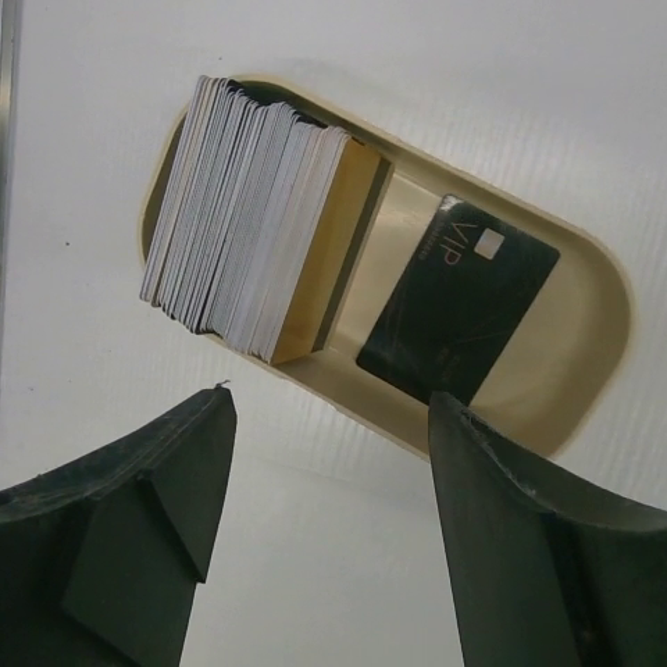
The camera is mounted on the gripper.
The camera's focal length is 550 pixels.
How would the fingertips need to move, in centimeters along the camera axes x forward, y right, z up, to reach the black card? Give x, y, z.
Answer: (8.7, 5.3, 2.7)
